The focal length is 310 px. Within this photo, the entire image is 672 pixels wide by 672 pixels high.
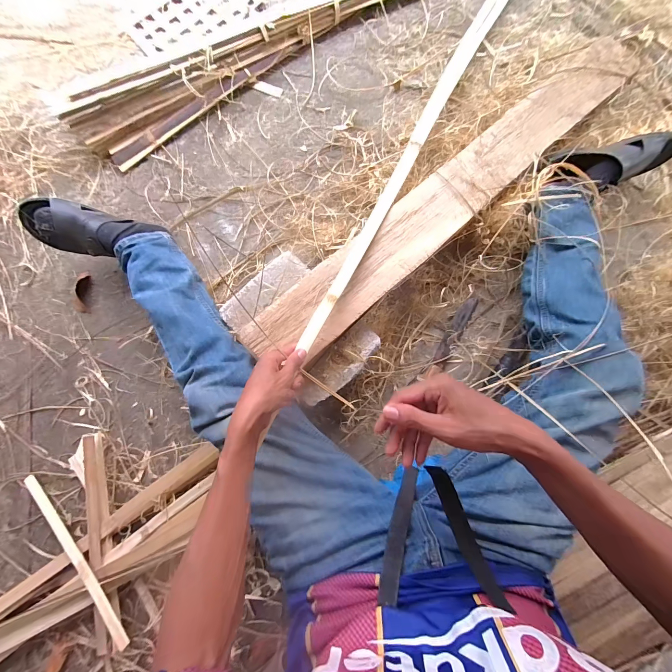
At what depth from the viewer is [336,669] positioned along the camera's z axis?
0.836 ft

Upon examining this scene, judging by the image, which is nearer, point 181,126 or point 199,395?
point 199,395

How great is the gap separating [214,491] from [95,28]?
1.285m

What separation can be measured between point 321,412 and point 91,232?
1.963 ft

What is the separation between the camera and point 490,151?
646 millimetres

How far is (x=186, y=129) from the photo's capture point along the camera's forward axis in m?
0.799

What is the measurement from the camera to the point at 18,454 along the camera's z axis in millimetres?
662

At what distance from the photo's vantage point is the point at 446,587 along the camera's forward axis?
35.0cm

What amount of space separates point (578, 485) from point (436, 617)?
0.186 m

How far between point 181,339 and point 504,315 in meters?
0.670

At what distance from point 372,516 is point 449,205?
0.575 m

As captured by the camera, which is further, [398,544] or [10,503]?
[10,503]

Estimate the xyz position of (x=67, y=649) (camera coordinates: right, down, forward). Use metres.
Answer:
(-0.515, 0.601, 0.586)

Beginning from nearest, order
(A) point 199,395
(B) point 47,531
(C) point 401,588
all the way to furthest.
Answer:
(C) point 401,588
(A) point 199,395
(B) point 47,531

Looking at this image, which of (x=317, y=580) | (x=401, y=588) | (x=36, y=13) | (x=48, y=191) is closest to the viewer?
(x=401, y=588)

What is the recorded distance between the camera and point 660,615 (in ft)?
0.887

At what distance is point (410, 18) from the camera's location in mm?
811

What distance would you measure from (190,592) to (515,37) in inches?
50.86

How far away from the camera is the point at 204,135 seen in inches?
31.44

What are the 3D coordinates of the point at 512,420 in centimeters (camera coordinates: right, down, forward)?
(16.9, 8.1, 29.3)

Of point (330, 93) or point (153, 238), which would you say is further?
point (330, 93)

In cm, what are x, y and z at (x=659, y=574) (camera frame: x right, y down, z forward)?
(27.0, 19.9, 25.5)

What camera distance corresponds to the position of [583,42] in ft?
2.527
